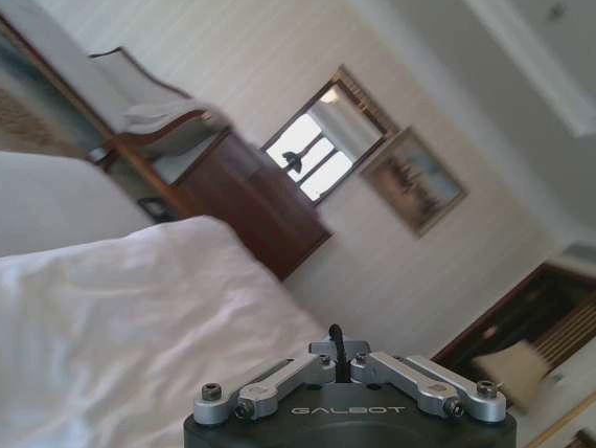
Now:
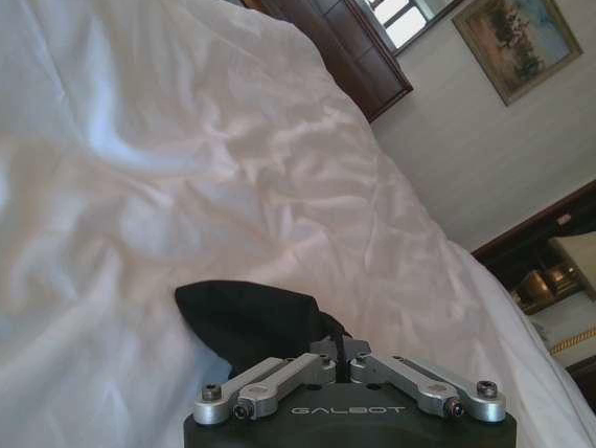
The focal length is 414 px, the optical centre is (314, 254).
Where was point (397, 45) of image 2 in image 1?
[314, 198]
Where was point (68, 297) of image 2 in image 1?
out of view
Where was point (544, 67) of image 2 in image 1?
[441, 206]
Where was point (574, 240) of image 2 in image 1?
[493, 357]
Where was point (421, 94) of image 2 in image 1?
[342, 237]
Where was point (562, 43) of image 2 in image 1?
[451, 186]
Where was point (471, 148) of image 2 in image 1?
[394, 276]
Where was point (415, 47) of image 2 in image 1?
[331, 198]
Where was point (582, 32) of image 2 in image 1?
[465, 178]
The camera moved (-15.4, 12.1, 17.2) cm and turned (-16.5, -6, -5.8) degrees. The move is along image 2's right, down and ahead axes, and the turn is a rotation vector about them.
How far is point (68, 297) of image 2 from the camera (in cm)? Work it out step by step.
In image 1: out of view, so can't triangulate
Depth ~ 19.5 cm
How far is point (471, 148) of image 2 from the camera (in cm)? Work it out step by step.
In image 1: (394, 276)
Lens distortion: small
Without the rotation = (394, 276) rotated by (16.5, 6, 5.8) degrees = (446, 165)
Shift in x = 446 - 471 = -25 px
Pixels from centre = 446 - 314 = 132 px
Depth = (focal length * move right - pixels from centre * move ahead) / shift = (414 * (-15.4) - 132 * 17.2) / (-25) = (-6375.6 - 2270.4) / (-25) = -8646 / (-25) = 345.8 cm
